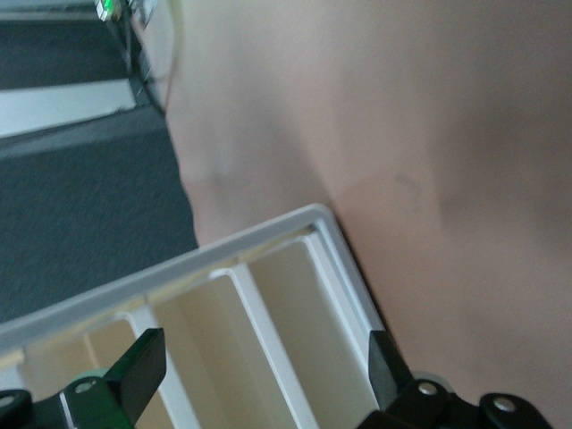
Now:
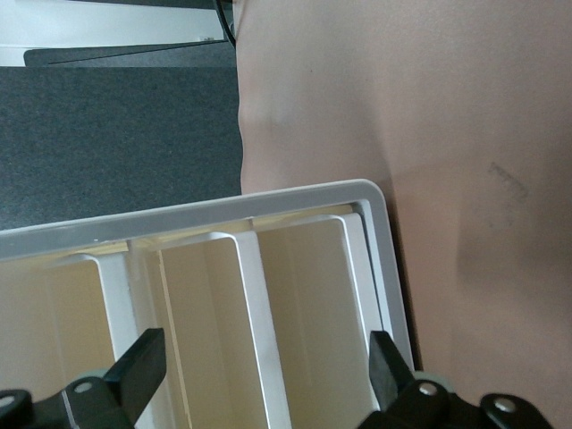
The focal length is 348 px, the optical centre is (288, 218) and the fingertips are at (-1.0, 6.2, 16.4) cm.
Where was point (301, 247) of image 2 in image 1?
[279, 269]
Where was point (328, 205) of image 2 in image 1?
[291, 231]
